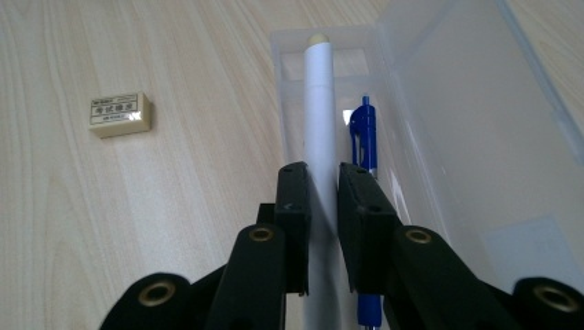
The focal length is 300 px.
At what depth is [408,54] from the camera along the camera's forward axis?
7.01 inches

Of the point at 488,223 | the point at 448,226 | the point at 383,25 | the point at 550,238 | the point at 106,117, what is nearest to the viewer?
the point at 550,238

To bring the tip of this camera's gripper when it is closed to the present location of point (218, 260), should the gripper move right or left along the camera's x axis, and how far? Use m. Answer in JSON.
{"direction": "left", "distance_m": 0.048}

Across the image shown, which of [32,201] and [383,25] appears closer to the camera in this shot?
[32,201]

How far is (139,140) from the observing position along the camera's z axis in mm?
186

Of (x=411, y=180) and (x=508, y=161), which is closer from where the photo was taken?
(x=508, y=161)

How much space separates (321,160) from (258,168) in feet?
0.307

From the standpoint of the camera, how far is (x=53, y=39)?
0.709 feet

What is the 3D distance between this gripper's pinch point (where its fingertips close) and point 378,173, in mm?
84

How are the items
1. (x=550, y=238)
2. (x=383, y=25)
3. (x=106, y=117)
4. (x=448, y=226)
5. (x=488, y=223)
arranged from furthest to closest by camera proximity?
(x=383, y=25) → (x=106, y=117) → (x=448, y=226) → (x=488, y=223) → (x=550, y=238)

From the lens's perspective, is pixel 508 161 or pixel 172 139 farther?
pixel 172 139

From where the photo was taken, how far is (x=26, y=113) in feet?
0.628

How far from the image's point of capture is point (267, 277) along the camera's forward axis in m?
0.055

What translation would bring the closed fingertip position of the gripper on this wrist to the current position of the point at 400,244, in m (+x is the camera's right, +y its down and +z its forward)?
(0.015, 0.011, -0.048)

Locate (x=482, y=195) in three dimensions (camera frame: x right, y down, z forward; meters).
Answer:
(0.085, 0.014, 0.133)

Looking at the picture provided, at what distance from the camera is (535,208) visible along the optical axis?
11.0 cm

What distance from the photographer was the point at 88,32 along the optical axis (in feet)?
0.720

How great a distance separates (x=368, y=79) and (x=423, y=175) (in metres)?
0.077

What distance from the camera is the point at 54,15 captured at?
8.85 inches

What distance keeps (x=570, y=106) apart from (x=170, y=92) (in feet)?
0.910

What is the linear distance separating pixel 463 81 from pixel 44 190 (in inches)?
9.15

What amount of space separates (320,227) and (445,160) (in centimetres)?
9.8

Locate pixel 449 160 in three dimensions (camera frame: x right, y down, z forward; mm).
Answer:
(80, -2, 150)

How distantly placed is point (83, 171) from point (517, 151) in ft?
0.726

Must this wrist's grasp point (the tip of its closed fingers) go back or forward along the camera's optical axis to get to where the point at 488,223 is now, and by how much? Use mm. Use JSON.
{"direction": "forward", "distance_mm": 18}

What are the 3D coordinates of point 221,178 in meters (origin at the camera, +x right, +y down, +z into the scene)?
(-0.042, 0.008, 0.179)

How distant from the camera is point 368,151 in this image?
176 mm
